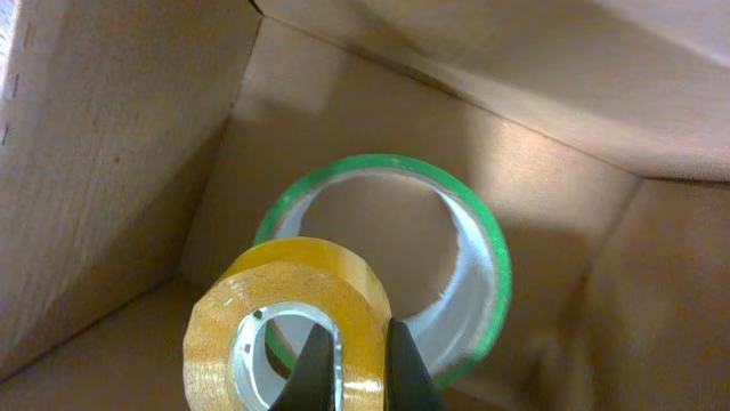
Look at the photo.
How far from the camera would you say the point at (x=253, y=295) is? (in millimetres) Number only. 86
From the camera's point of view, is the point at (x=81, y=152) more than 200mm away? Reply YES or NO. NO
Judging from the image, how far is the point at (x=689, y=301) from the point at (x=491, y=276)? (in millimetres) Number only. 66
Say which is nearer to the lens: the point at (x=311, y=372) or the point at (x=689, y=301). point at (x=311, y=372)
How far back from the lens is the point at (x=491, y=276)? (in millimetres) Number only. 133
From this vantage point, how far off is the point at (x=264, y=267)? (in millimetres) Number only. 85
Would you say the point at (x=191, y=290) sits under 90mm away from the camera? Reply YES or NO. NO
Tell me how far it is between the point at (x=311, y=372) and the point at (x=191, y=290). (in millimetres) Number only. 135
